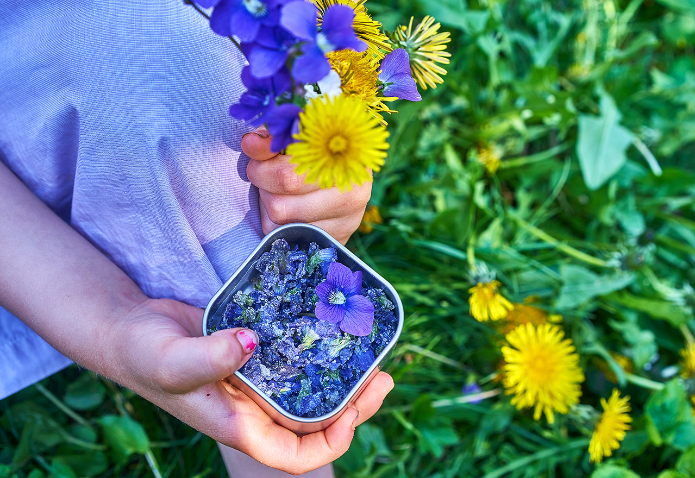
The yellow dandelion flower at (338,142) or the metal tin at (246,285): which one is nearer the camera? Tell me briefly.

Going with the yellow dandelion flower.

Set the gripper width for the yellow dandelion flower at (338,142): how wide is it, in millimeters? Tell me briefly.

Approximately 38mm.

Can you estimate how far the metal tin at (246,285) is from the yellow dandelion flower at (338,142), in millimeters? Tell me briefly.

Looks like 119mm.

